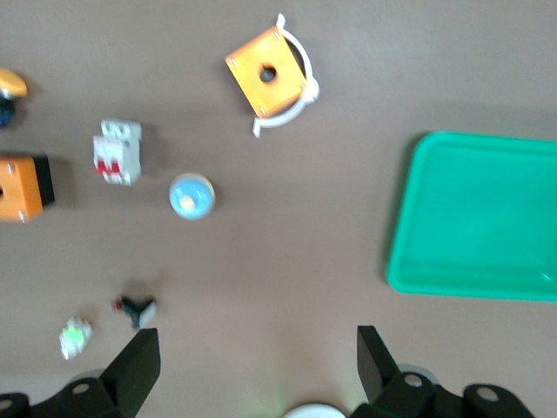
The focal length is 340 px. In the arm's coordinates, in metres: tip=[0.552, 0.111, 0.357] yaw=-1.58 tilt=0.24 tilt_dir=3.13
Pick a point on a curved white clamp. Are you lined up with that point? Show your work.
Curved white clamp: pixel (297, 109)
Going straight down, the gripper lands at: (270, 166)
Offset right in the picture ≈ 0.038 m
Offset up in the picture ≈ 0.082 m
Picture right, in the arm's axes = (cos(yaw), sin(yaw)) = (cos(-1.58), sin(-1.58)) = (-0.009, -1.000)
Picture up, in the arm's axes = (-sin(yaw), cos(yaw)) = (1.000, -0.009)
Move = offset right × picture right + offset up × picture up = 0.038 × (-0.009, -1.000) + 0.082 × (1.000, -0.009) = (0.082, -0.039) m
Target = tip + move = (0.552, 0.111) + (0.082, -0.039) = (0.634, 0.072) m
Length of the move = √(0.082² + (-0.039)²) = 0.091 m
Lined up (within 0.02 m)? 0.091 ≥ 0.02, so no
